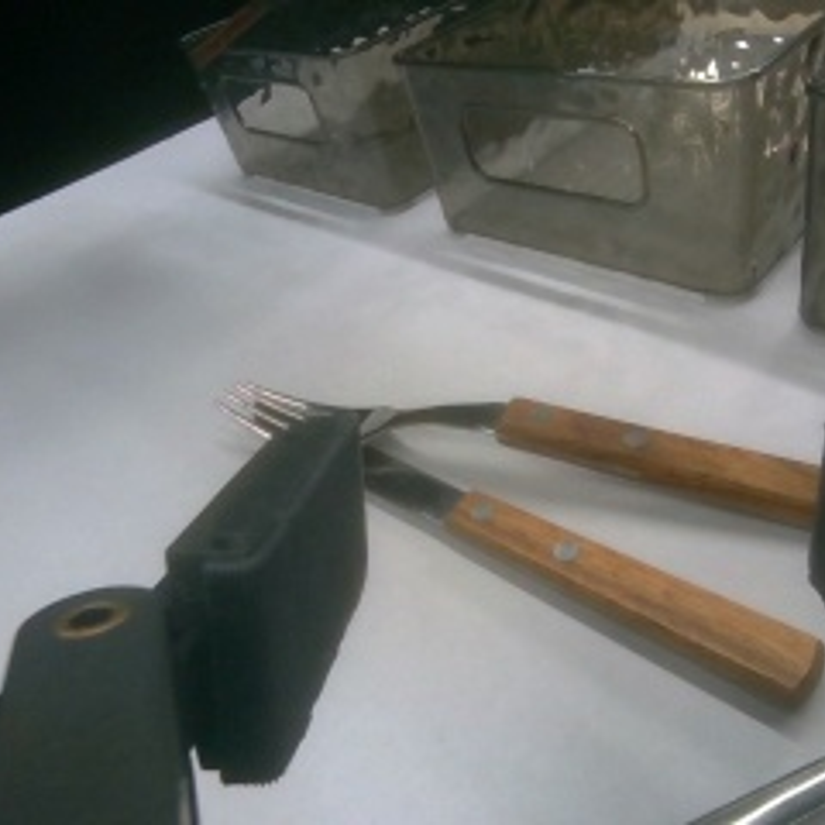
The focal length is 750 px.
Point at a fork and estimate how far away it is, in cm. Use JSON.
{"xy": [757, 482], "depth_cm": 18.3}
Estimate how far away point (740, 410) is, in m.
0.223
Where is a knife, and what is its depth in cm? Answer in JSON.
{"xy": [744, 644], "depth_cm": 15.5}
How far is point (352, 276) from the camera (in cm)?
32.9
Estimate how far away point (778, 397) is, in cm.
22.4
